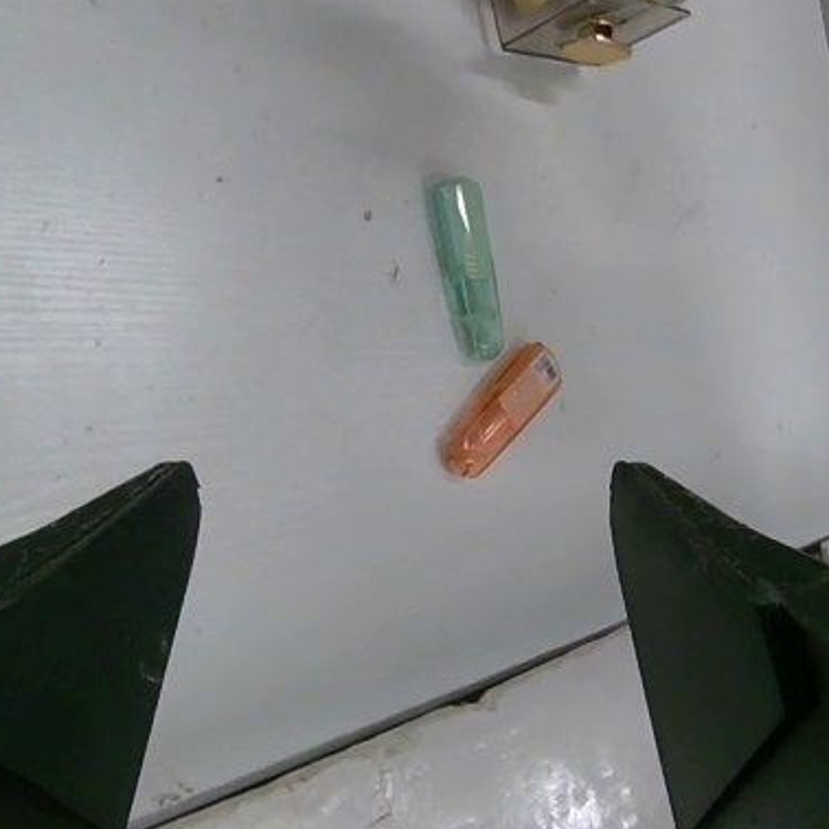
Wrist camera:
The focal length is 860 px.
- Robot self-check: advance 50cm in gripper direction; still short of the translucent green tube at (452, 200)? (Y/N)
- N
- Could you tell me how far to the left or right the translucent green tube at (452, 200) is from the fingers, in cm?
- 1.6cm right
